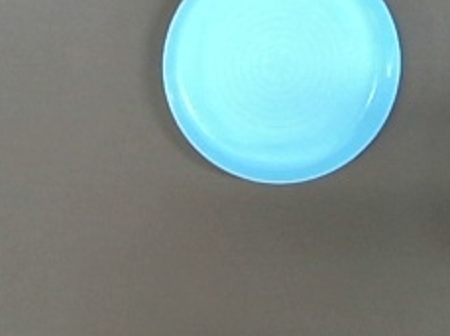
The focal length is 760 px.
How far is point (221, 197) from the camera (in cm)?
62.1
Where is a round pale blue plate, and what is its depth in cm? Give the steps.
Position in the image: (283, 59)
Endpoints: (164, 64), (399, 64)
Size in the image = 399 - 164 = 235 px
Real size ≈ 18.5 cm
Distance = focal length * real size / size in the image = 760 * 18.5 / 235 = 59.8 cm
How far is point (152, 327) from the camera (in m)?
0.632
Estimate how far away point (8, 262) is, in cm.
62.1
